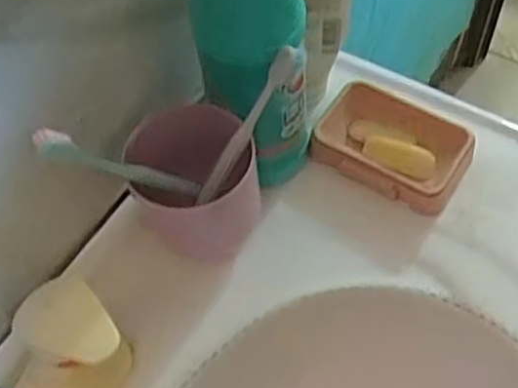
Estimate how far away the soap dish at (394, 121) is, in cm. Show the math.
Opposite edges: (324, 111), (461, 179)
Real size ≈ 12.2 cm
Size in pixels = √((461 − 324)² + (179 − 111)²) = 153 px
Focal length ≈ 700 px
Depth = focal length × real size / size in pixels = 700 × 12.2 / 153 = 55.8 cm
